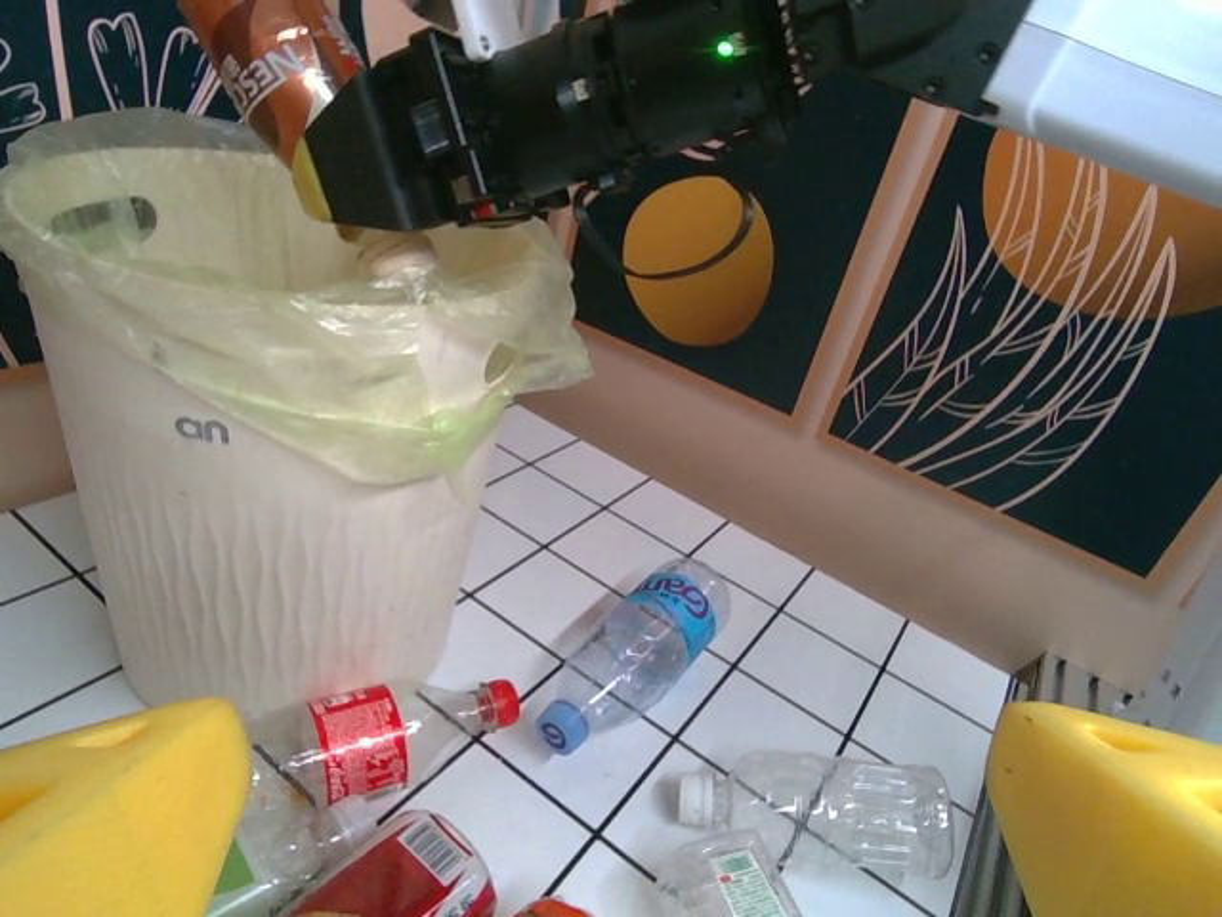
Prompt: How wide must the gripper open to fit around the blue-capped bottle?
[A] 6 cm
[B] 3 cm
[C] 2 cm
[D] 13 cm
Response: [A] 6 cm

Prompt: How far away from the viewer does the blue-capped bottle sit?
[A] 33 cm
[B] 134 cm
[C] 53 cm
[D] 84 cm
Response: [C] 53 cm

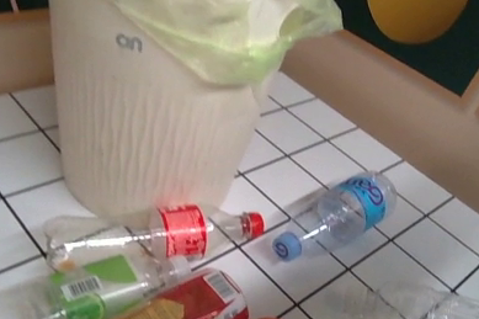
Prompt: How far away from the viewer does the blue-capped bottle sit?
[A] 59 cm
[B] 243 cm
[C] 119 cm
Response: [A] 59 cm

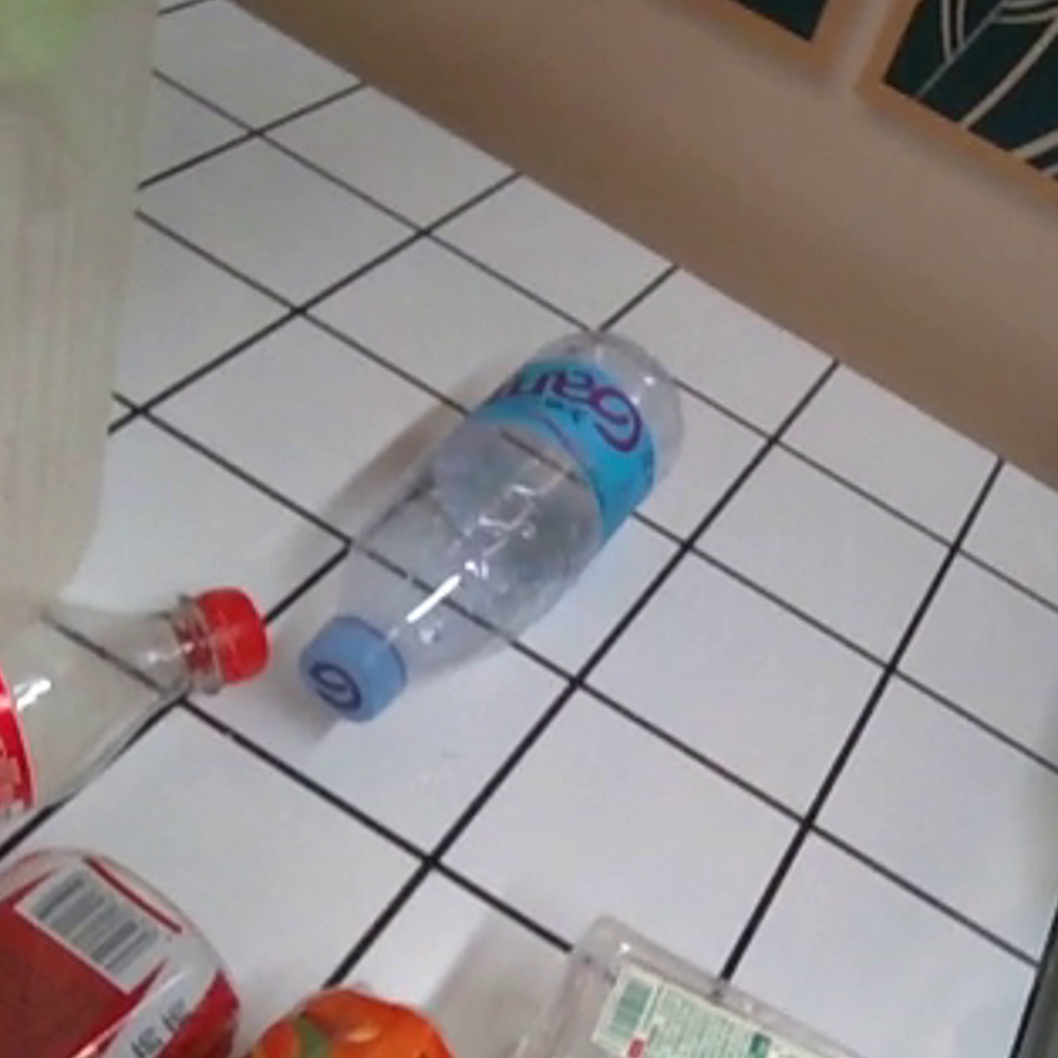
Prompt: How far away from the viewer does the blue-capped bottle located at (523, 493) sit?
[A] 46 cm
[B] 83 cm
[C] 150 cm
Response: [A] 46 cm

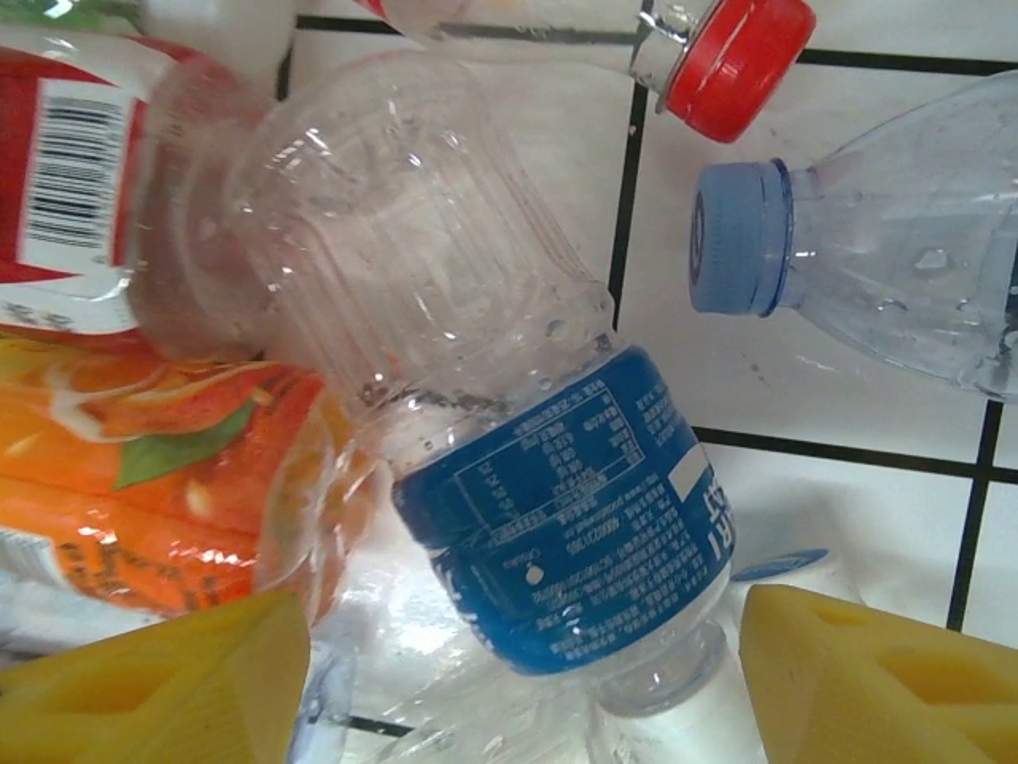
Prompt: How far away from the viewer does the blue cap located at (740, 245) sit?
[A] 3 cm
[B] 12 cm
[C] 7 cm
[D] 4 cm
Response: [B] 12 cm

